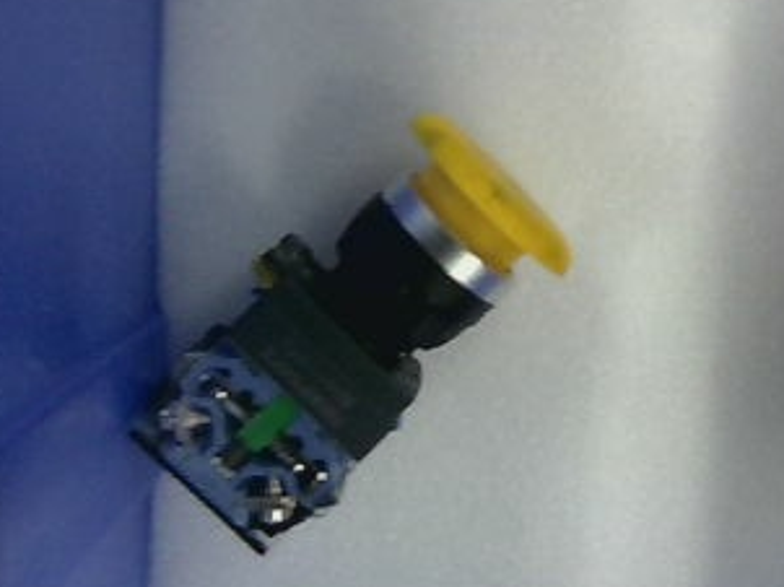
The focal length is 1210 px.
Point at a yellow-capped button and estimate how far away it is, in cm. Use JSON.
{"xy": [473, 193], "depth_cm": 20.0}
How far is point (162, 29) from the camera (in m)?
0.229
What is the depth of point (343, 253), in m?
0.213
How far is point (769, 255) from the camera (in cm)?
24.4
